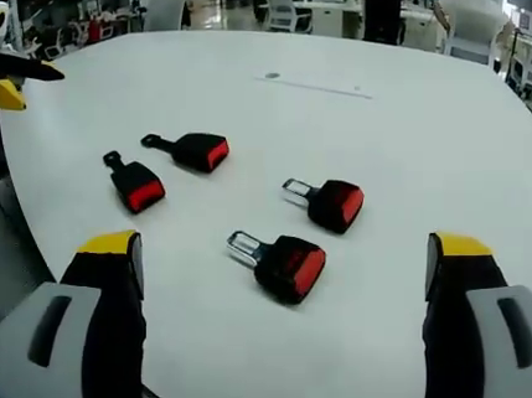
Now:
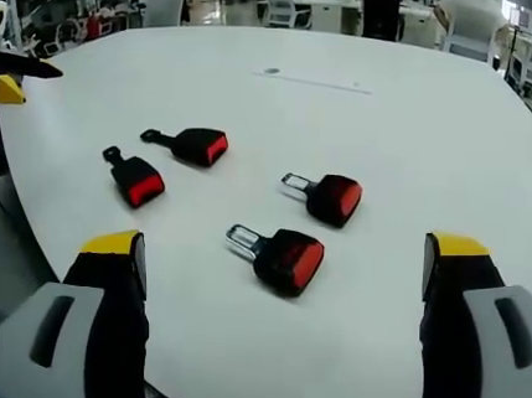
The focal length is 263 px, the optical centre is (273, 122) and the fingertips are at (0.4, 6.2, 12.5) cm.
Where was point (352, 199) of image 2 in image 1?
[354, 205]
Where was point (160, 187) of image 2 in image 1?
[160, 193]
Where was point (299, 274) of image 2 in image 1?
[300, 281]
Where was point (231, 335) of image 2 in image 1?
[231, 342]
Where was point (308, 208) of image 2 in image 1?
[309, 214]
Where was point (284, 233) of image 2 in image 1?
[285, 240]
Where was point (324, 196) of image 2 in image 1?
[325, 202]
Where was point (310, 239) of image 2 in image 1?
[311, 246]
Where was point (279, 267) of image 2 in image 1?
[280, 275]
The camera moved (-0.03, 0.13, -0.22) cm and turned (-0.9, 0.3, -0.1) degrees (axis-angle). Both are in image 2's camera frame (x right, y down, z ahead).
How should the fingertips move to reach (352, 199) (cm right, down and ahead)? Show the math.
Match in image 1: (354, 205)
Lens distortion: small
Without the rotation = (354, 205) rotated by (0.9, -0.3, 0.1) degrees = (352, 200)
Parallax in y = 200 - 199 = 1 px, too small to triangulate
Depth by eye ≈ 26.0 cm
Right of the camera ≈ 8.4 cm
Down from the camera ≈ 8.1 cm
From the fingertips = (right, down, depth) - fingertips = (8.4, 8.1, 26.0) - (0.4, 6.2, 12.5) = (8.0, 1.9, 13.5) cm
Would closing now pinch that exact spot? no
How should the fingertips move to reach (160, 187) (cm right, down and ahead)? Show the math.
Match in image 1: (160, 193)
Lens distortion: too large to triangulate
Depth by eye ≈ 29.1 cm
Right of the camera ≈ -13.7 cm
Down from the camera ≈ 7.9 cm
From the fingertips = (right, down, depth) - fingertips = (-13.7, 7.9, 29.1) - (0.4, 6.2, 12.5) = (-14.1, 1.7, 16.6) cm
Would closing now pinch that exact spot? no
